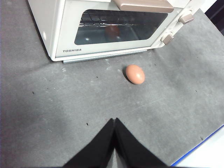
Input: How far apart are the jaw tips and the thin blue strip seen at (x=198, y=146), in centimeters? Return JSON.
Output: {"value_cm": 38.9}
